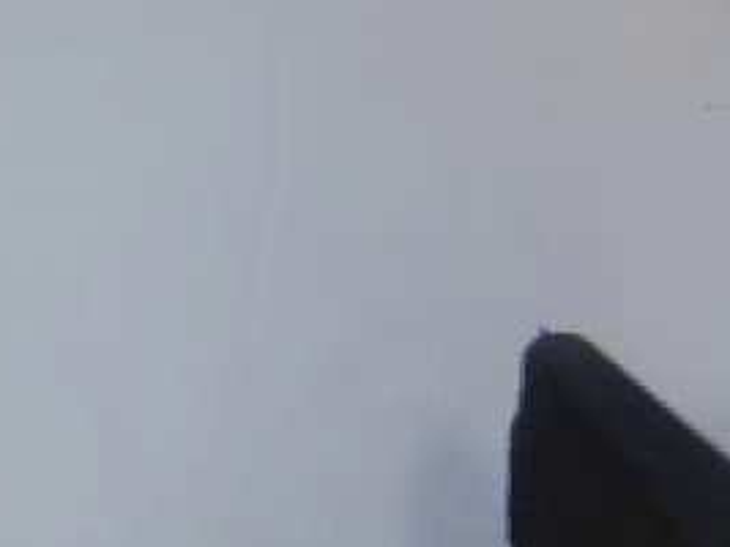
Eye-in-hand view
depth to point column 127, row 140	39.3 centimetres
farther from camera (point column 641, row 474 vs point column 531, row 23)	point column 531, row 23
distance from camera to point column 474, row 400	36.5 centimetres
